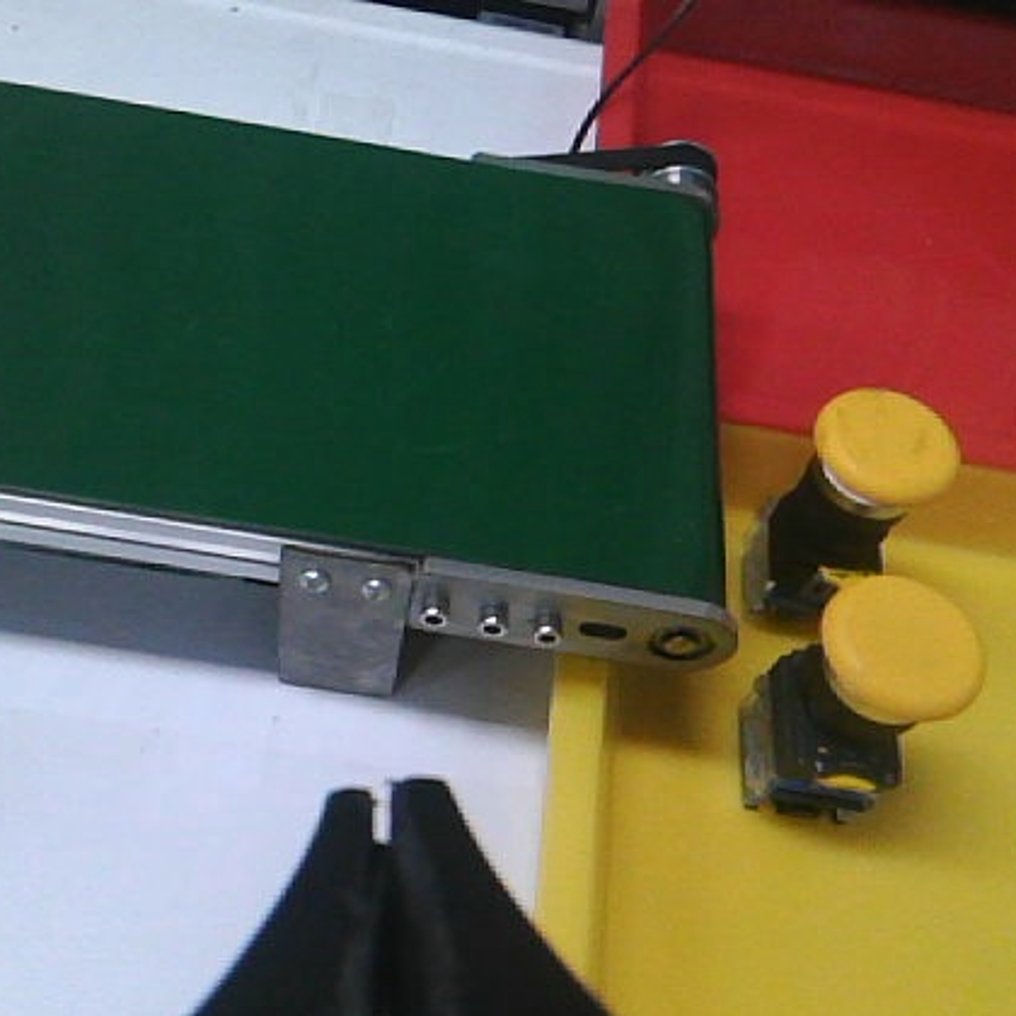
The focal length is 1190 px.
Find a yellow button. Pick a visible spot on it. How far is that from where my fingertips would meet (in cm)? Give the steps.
Where the fingertips would meet: at (414, 879), depth ≈ 11.7 cm
Yellow button: at (905, 654), depth ≈ 27.7 cm
Forward = object depth - fingertip depth = 27.7 - 11.7 = 16.0 cm
Right of the fingertips ≈ 11.8 cm
Down from the fingertips ≈ -0.8 cm
Total distance = sqrt(forward^2 + right^2 + down^2) = sqrt(16.0^2 + 11.8^2 + (-0.8)^2) = 19.9 cm
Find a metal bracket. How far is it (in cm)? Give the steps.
Location: (339, 598)
Edge pixels: (279, 614), (401, 628)
Span in pixels = sqrt((401 - 279)^2 + (628 - 614)^2) = 123 px
Physical span ≈ 3.2 cm
Depth = focal length * physical span / span in pixels = 1190 * 3.2 / 123 = 31.0 cm
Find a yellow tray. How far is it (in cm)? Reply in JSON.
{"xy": [927, 978], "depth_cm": 31.3}
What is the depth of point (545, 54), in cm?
52.2
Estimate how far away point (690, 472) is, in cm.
31.1
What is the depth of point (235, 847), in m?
0.318
